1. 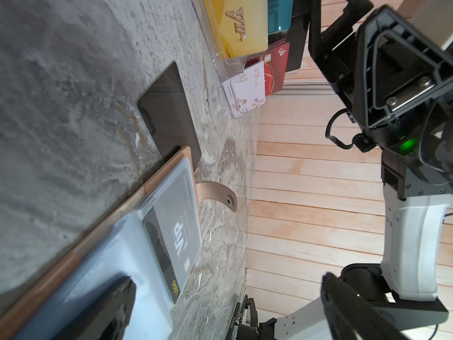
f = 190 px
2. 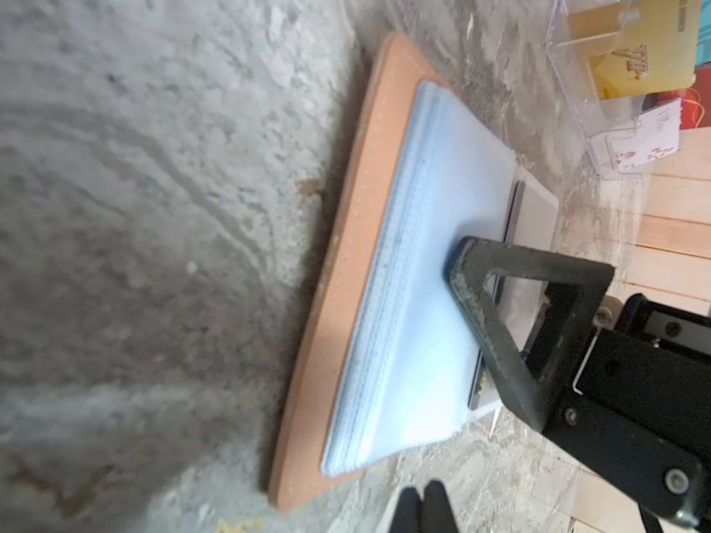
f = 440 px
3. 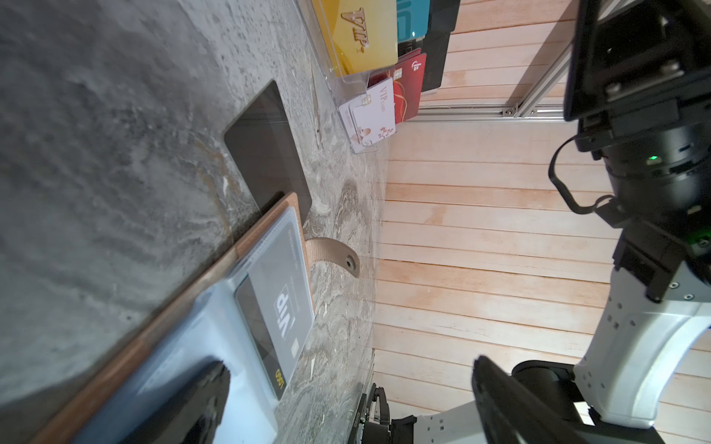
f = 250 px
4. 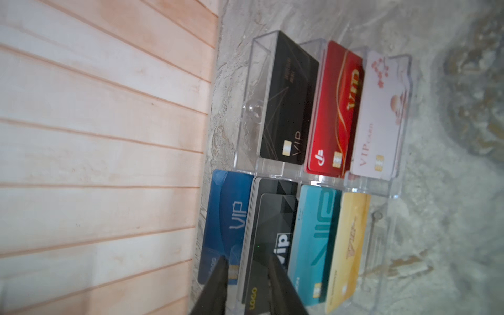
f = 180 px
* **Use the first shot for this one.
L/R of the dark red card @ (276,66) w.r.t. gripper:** right
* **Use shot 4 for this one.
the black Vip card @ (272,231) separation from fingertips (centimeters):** 4.2
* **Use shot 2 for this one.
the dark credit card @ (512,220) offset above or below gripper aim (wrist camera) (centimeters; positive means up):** +2.4
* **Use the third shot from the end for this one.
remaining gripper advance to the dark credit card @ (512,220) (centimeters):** 9.4
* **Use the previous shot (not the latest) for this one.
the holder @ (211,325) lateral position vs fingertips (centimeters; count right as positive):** -4.9
